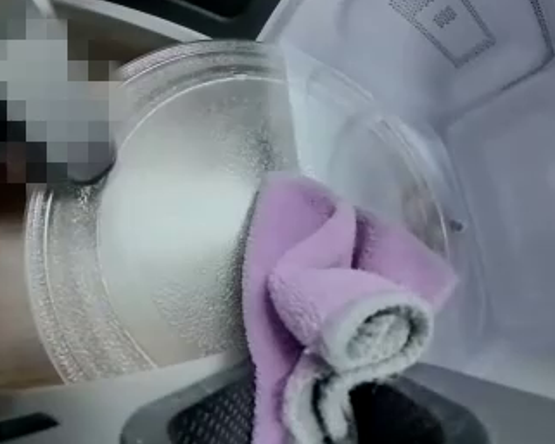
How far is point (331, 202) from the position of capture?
111mm

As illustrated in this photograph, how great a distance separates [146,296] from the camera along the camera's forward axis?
0.110 metres

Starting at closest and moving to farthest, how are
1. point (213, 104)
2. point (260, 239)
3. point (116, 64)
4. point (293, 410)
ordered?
1. point (293, 410)
2. point (260, 239)
3. point (213, 104)
4. point (116, 64)

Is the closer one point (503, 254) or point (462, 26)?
point (462, 26)

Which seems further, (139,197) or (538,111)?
(538,111)

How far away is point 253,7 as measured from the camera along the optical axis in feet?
0.544

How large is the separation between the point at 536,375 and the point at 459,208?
0.662 feet

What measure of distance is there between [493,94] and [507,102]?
0.020 meters

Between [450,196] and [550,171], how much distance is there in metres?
0.121

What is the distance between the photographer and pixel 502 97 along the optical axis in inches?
9.06

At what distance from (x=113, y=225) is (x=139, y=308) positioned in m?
0.038

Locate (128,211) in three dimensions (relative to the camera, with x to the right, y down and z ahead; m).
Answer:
(-0.067, -0.005, 0.113)

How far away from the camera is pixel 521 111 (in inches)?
8.54

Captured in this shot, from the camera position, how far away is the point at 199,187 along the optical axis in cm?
13.1

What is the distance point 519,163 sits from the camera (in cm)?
22.6

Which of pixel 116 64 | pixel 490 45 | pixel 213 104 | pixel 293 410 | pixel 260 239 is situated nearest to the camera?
pixel 293 410

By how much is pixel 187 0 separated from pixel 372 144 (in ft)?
0.605

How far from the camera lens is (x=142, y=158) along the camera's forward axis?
12.0cm

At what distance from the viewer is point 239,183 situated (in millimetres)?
141

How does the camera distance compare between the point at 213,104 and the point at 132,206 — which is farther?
the point at 213,104

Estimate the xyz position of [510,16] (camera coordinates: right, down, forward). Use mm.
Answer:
(211, -199, 149)

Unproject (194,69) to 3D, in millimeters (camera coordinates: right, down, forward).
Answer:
(-50, -88, 139)

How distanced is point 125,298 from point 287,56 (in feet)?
0.622
